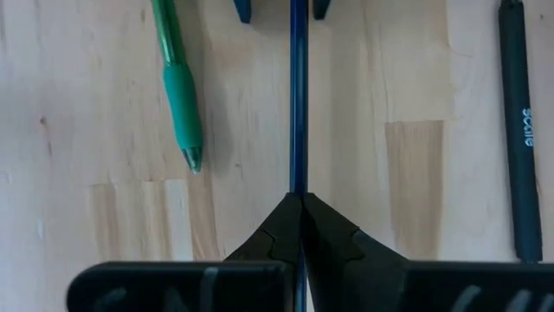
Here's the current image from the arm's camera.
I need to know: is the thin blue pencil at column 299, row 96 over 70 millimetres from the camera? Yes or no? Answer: Yes
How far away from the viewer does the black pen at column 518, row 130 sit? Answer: ~132 millimetres
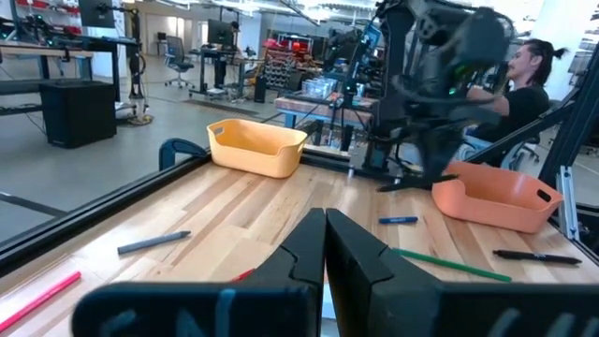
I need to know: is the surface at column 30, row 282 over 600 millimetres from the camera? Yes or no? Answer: No
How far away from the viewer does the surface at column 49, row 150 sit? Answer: ~2773 millimetres
